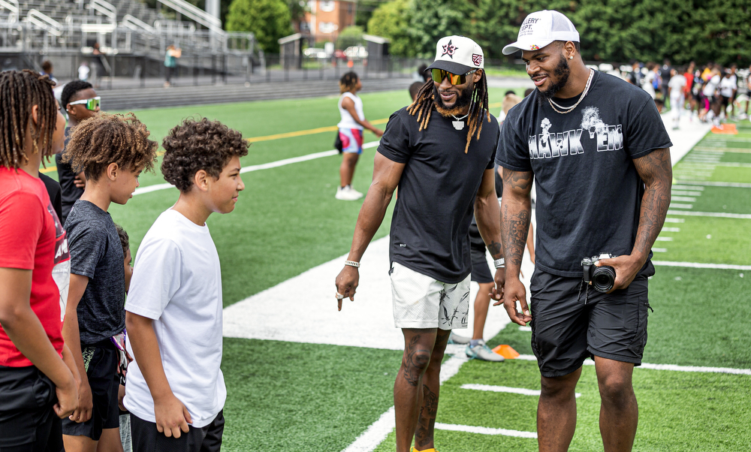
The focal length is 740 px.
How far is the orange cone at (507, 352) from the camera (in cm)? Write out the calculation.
Endpoints: (497, 346), (517, 357)
True size ≈ 18.8 cm
Size in the image = √((517 − 497)² + (357 − 346)²) = 23 px
Depth = focal length × true size ÷ size in the image = 740 × 18.8 ÷ 23 = 604.9 cm
